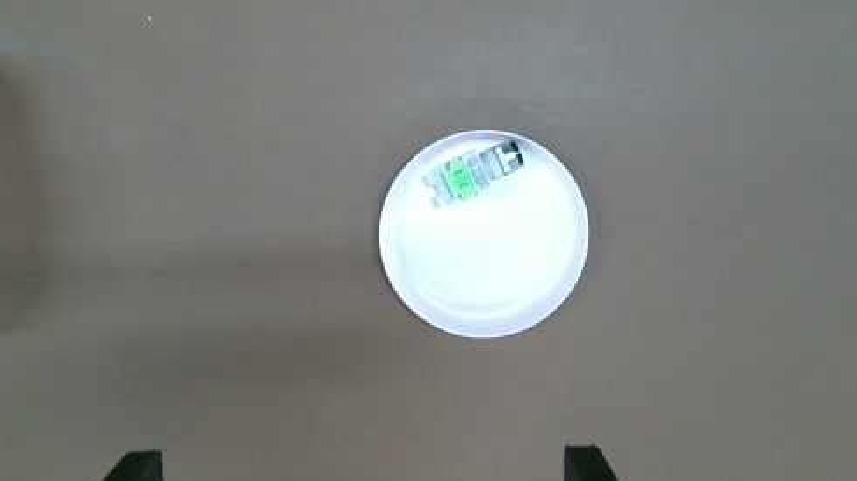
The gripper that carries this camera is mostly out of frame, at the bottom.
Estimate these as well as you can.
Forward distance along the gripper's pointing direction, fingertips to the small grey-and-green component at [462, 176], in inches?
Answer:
Roughly 16.6 inches ahead of the tips.
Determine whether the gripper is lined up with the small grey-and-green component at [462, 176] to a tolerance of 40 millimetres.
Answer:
nope
